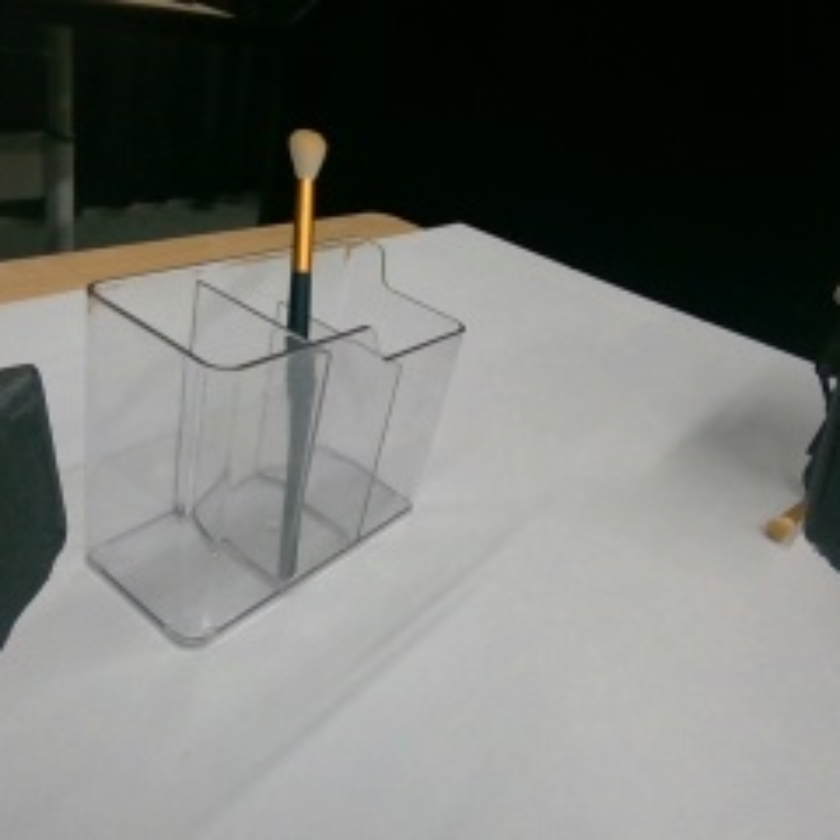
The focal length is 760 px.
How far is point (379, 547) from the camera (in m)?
0.306
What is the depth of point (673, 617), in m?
0.304
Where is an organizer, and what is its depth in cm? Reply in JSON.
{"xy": [260, 428], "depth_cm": 21.5}
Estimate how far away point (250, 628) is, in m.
0.255
